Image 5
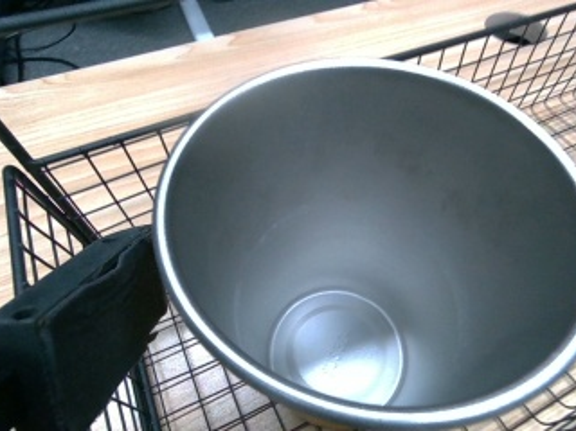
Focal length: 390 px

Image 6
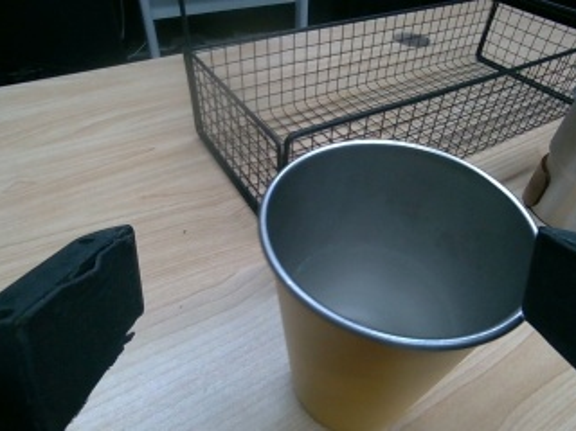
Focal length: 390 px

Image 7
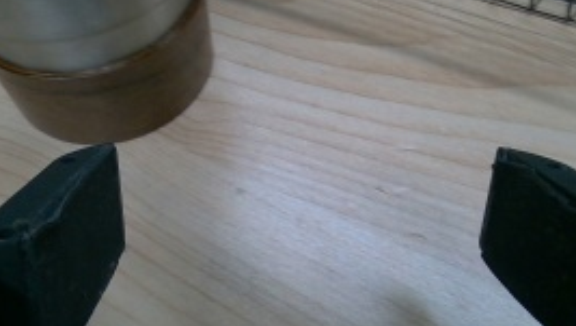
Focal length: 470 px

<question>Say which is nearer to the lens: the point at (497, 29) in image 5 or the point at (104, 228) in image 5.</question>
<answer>point at (497, 29) in image 5</answer>
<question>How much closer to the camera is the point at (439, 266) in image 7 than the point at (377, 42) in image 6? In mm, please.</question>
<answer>385</answer>
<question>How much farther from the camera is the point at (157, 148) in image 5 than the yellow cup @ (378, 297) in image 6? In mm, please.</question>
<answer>62</answer>
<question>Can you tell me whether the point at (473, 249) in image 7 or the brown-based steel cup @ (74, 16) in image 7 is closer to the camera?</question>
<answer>brown-based steel cup @ (74, 16) in image 7</answer>
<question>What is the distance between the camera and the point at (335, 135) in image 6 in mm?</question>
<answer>352</answer>
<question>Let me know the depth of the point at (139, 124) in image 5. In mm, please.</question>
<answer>254</answer>
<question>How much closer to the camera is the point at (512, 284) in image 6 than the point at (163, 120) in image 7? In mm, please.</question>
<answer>21</answer>
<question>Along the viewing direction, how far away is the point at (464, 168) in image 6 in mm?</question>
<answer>141</answer>
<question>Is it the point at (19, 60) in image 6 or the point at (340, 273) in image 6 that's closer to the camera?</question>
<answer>point at (340, 273) in image 6</answer>
